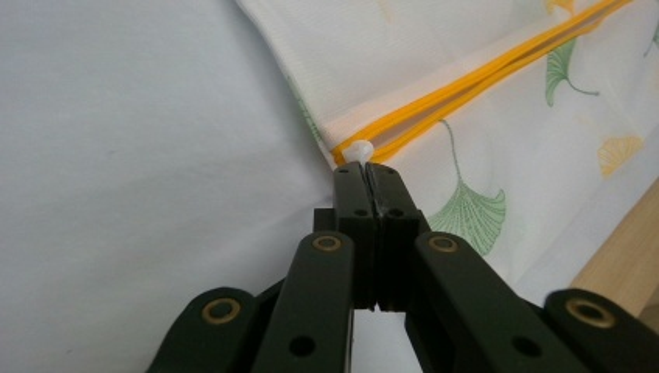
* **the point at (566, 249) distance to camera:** 19.9 centimetres
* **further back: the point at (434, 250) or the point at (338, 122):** The point at (338, 122)
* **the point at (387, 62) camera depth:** 16.0 centimetres
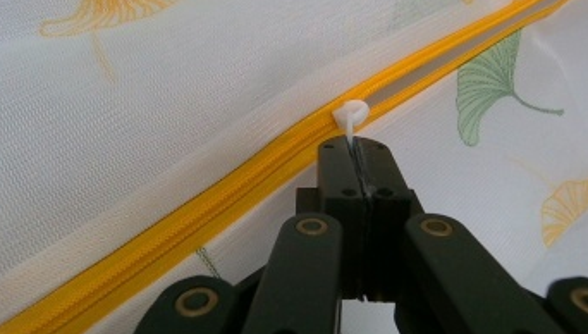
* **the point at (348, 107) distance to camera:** 12.4 centimetres
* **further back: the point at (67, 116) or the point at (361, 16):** The point at (361, 16)
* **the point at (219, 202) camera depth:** 12.1 centimetres
